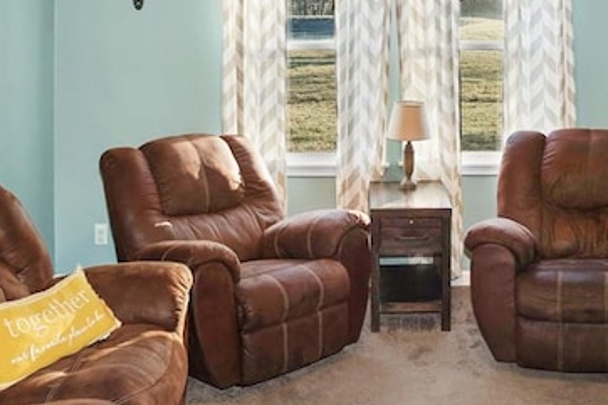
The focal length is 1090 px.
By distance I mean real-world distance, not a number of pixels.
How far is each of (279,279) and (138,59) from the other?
6.83ft

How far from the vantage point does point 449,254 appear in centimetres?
507

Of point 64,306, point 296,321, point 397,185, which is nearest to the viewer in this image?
point 64,306

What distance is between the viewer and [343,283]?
15.7 feet

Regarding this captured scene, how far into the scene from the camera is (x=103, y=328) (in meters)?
3.73

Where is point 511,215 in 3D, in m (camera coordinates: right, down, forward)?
(0.98, 0.06, 5.11)

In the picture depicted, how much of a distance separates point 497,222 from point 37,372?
2.18m

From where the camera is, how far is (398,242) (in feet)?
16.7

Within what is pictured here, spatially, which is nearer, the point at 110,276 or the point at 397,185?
the point at 110,276

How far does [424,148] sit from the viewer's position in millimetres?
6034

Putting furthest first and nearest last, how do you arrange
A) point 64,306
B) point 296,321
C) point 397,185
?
point 397,185 → point 296,321 → point 64,306

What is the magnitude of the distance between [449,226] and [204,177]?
1.15 meters

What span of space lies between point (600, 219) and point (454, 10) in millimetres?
1512

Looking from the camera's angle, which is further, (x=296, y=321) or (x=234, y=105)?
(x=234, y=105)

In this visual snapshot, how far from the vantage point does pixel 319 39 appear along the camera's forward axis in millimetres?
6166

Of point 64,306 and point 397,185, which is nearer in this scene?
point 64,306

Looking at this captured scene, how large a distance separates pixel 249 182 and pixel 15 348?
2.12 meters

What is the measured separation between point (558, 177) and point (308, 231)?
4.01ft

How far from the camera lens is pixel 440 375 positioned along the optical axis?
4.61 meters

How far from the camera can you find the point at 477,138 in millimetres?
6424

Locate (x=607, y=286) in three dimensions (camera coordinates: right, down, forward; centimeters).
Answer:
(124, 35, 441)

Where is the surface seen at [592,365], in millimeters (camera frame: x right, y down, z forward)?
(1201, 680, 4483)

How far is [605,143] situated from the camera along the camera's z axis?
5.16 metres
